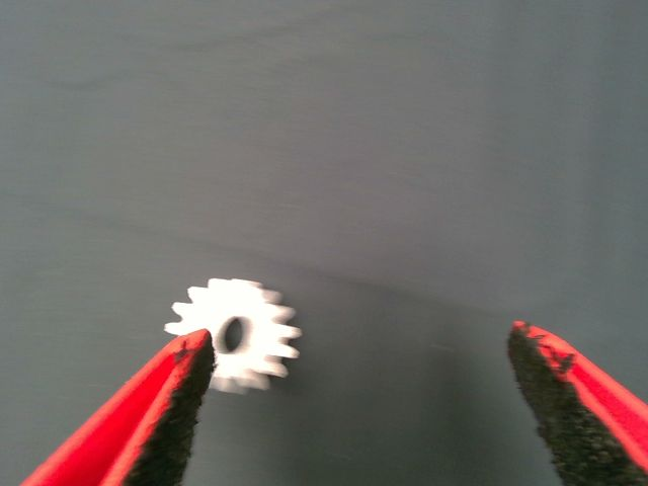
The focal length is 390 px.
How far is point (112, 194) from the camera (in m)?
0.171
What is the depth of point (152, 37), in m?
0.183
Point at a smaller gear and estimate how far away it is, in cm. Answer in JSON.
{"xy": [224, 303], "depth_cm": 14.9}
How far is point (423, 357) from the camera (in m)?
0.171
